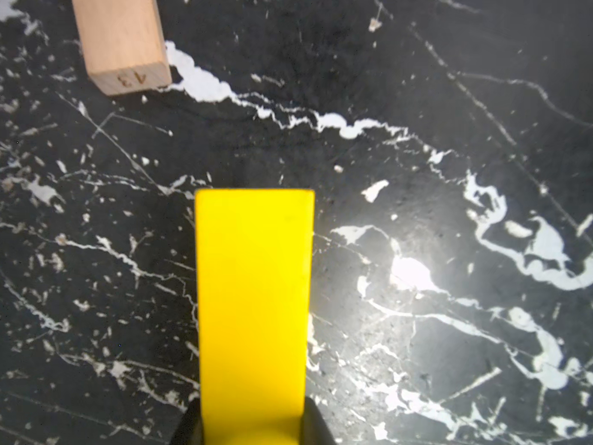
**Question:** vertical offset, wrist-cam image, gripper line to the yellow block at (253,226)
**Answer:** 65 millimetres up

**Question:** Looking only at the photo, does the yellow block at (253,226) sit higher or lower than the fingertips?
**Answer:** higher

